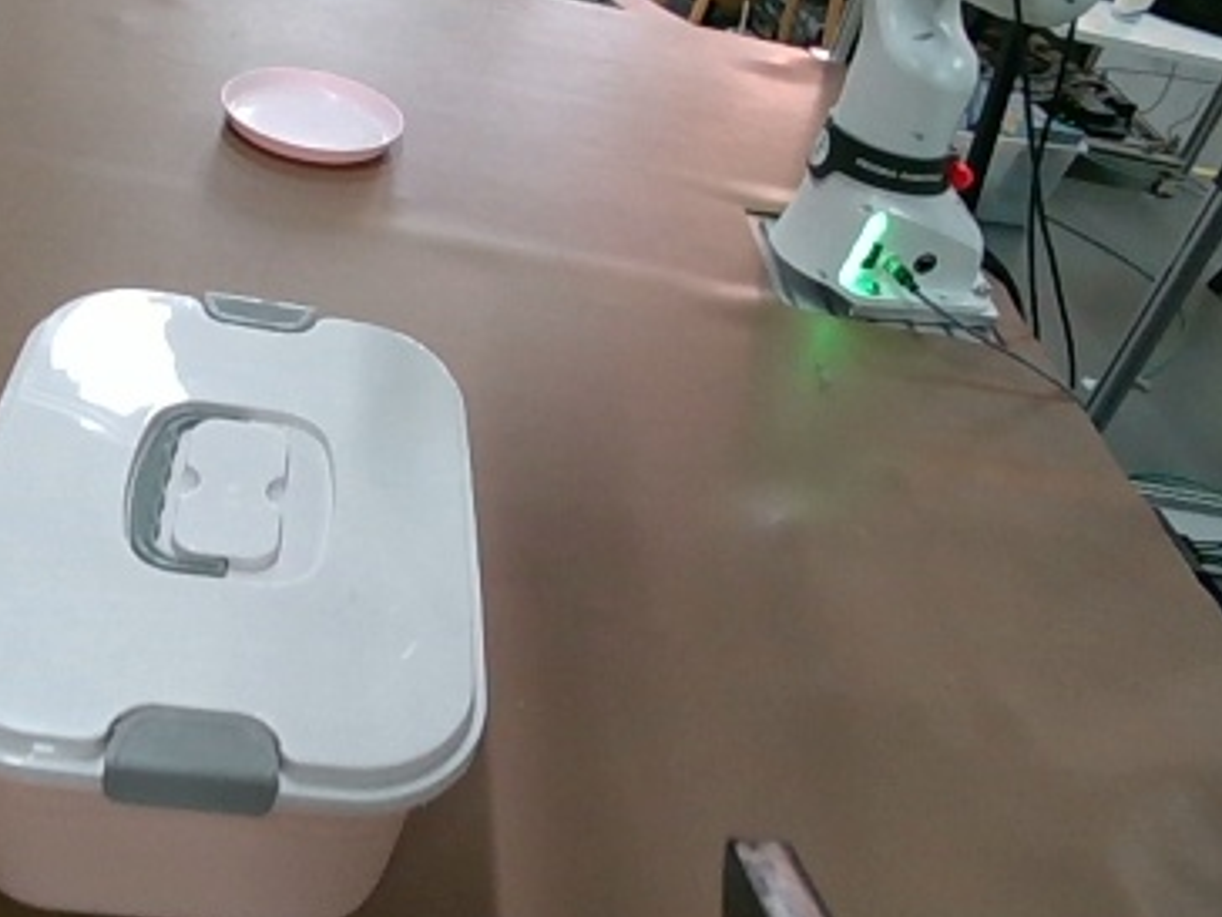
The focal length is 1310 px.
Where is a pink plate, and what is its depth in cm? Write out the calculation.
Pixel: (313, 112)
Edges: (218, 101), (400, 132)
Size in the image = √((400 - 218)² + (132 - 101)²) = 185 px
True size ≈ 17.6 cm
Depth = focal length · true size / size in the image = 1310 · 17.6 / 185 = 124.6 cm
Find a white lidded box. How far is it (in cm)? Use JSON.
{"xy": [203, 582], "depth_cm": 56.3}
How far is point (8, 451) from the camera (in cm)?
60.0
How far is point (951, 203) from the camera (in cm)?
121.4
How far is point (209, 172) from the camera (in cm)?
117.2
